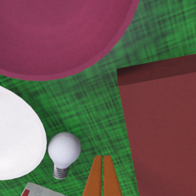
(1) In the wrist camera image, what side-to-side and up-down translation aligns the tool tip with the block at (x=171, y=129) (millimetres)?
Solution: Approximately 41 millimeters to the right and 15 millimeters up.
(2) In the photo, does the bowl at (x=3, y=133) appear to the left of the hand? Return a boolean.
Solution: true
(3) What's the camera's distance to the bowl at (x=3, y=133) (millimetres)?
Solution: 164 millimeters, roughly.
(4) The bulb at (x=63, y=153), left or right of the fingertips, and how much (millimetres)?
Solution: Best guess: 27 millimeters to the left.
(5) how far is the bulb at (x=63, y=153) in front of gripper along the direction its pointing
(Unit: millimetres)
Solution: The bulb at (x=63, y=153) is 18 millimeters ahead.
